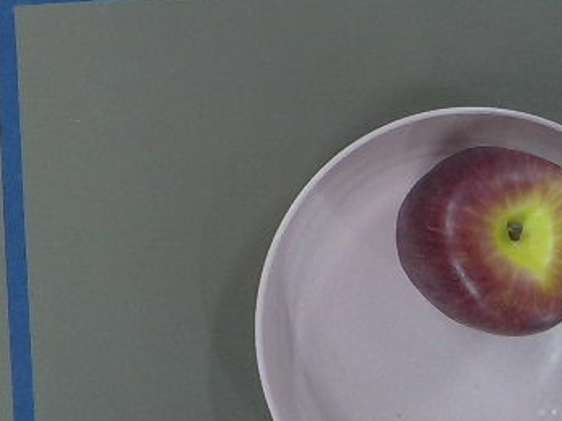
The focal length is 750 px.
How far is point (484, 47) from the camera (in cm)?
37.4
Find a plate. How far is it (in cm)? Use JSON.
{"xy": [385, 392], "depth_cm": 35.7}
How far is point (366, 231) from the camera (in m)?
0.36
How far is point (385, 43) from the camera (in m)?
0.38
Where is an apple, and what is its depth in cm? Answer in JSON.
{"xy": [501, 233], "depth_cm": 30.0}
